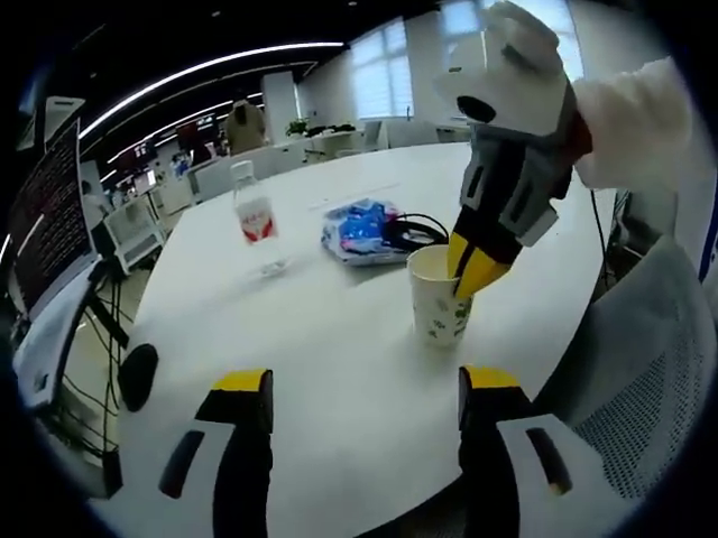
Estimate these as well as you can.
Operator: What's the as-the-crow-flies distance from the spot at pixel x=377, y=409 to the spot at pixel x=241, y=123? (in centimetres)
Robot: It's about 290.1 centimetres.
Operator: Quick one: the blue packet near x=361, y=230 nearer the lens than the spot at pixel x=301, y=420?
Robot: Nope.
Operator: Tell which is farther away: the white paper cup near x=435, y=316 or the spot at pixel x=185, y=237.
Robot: The spot at pixel x=185, y=237 lies farther out.
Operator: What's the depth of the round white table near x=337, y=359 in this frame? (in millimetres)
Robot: The depth is 224 millimetres.
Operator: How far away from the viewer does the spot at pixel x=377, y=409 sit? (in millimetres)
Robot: It's 177 millimetres away.
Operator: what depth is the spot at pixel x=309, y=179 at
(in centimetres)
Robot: The camera is 82.9 centimetres from the spot at pixel x=309, y=179.
